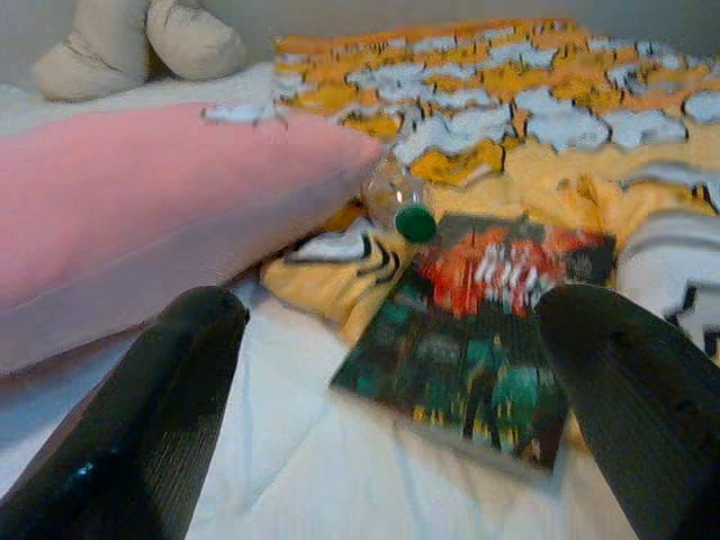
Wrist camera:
* **the point at x=128, y=188 camera distance:** 0.31 metres.
* **the point at x=232, y=232 camera distance:** 0.35 metres.
* **the point at x=330, y=260 camera distance:** 0.36 metres.
